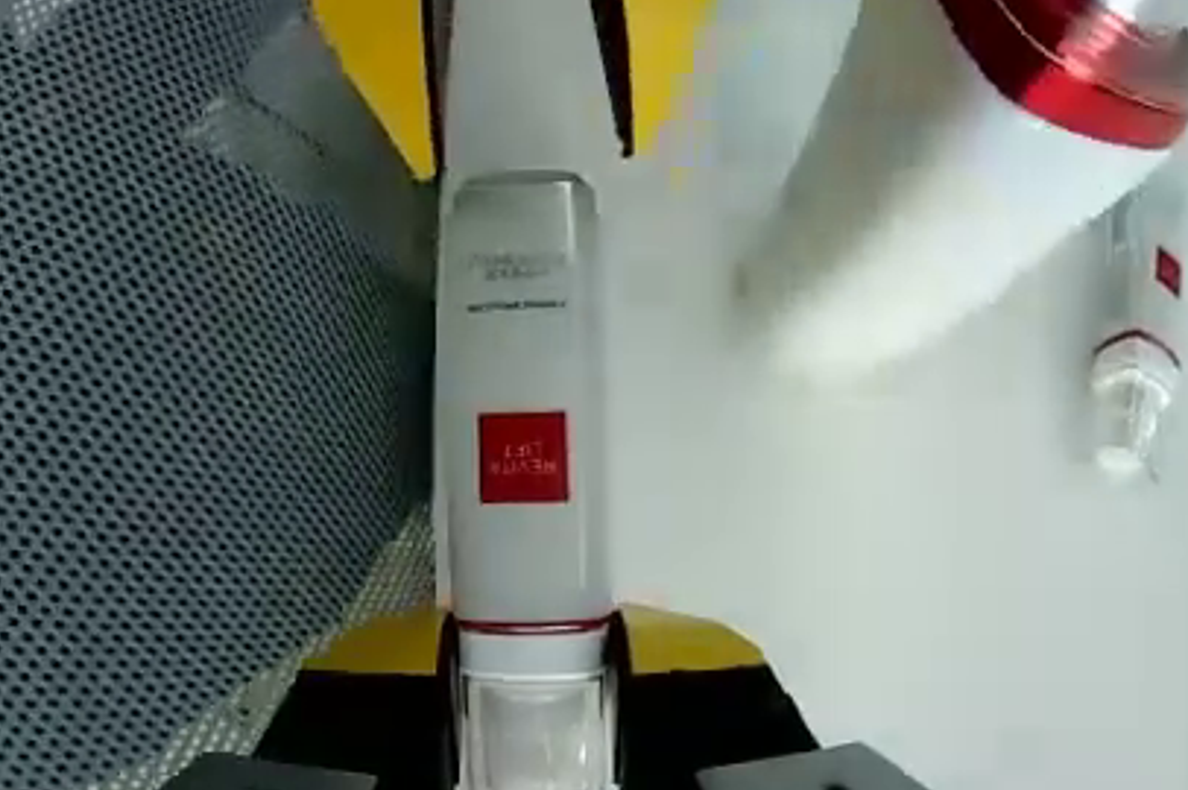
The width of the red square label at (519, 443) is 15 millimeters.
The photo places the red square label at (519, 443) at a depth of 106 millimeters.
